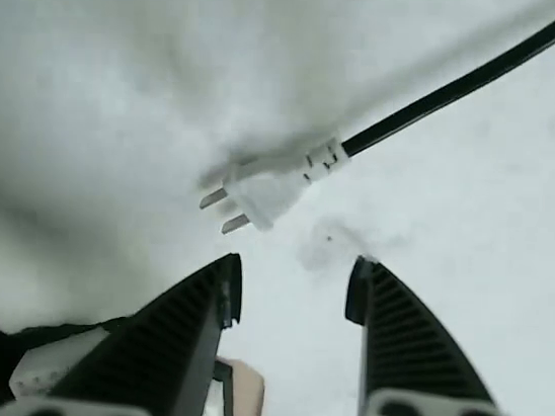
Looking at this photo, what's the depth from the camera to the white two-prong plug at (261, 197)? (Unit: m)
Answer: 0.150 meters
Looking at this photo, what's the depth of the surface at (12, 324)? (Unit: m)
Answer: 0.209 meters
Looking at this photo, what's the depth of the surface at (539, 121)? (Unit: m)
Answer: 0.139 meters
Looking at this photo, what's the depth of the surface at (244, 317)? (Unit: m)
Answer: 0.195 meters
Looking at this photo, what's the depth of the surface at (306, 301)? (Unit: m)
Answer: 0.187 meters
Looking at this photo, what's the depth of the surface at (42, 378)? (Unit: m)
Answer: 0.192 meters
